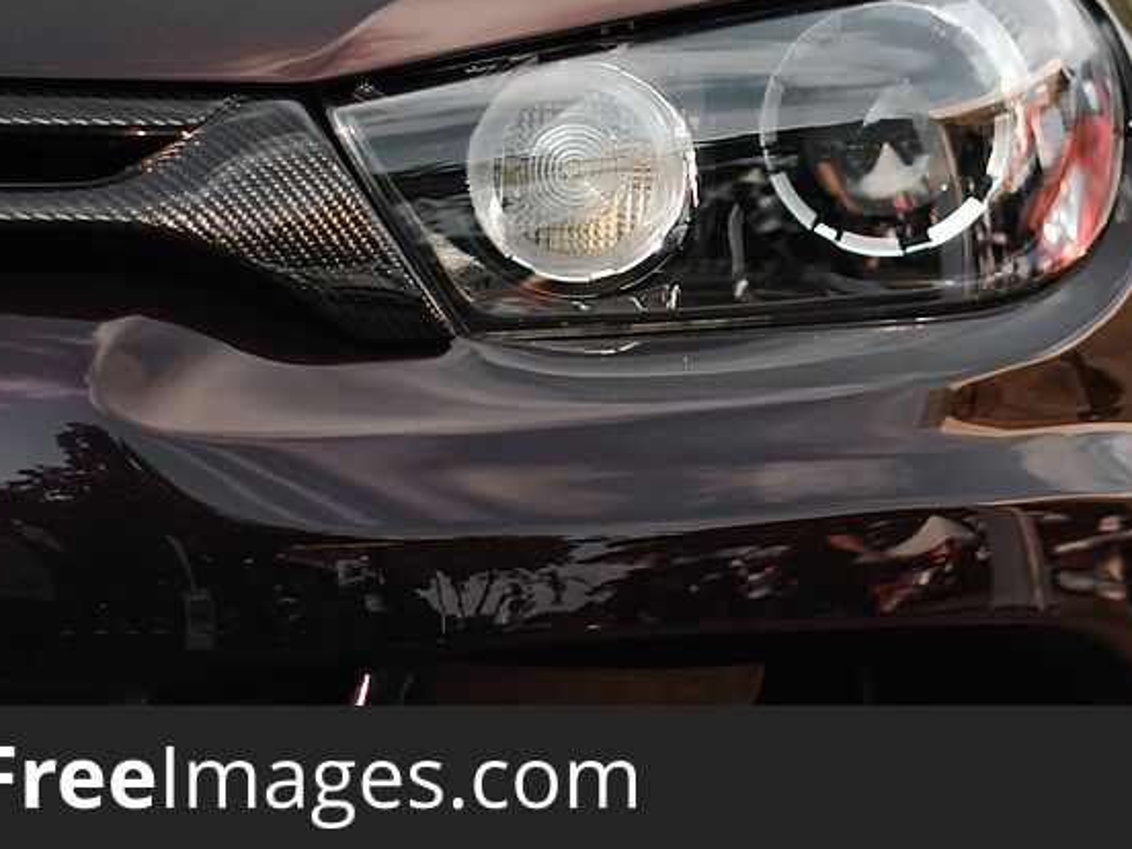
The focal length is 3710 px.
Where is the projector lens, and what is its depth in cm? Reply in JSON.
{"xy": [895, 126], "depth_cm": 197.9}
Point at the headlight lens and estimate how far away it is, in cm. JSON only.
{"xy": [767, 158], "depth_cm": 197.0}
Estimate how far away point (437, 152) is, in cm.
195.4
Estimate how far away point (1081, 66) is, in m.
2.046
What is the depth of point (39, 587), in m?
1.816
